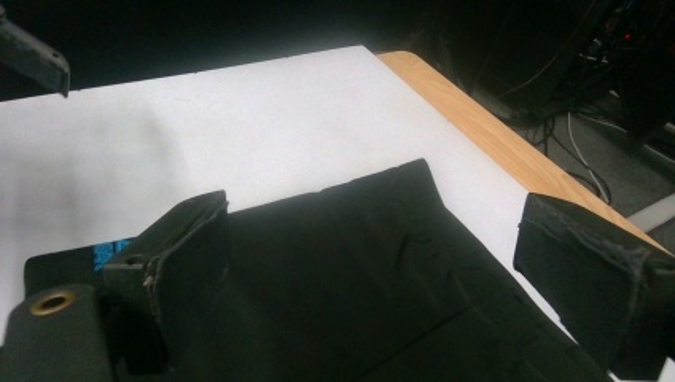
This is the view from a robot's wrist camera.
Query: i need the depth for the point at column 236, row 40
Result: Approx. 46 cm.
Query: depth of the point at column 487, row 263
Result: Approx. 28 cm.
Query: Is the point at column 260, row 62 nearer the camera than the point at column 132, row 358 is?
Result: No.
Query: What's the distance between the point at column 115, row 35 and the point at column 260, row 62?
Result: Approx. 17 cm.
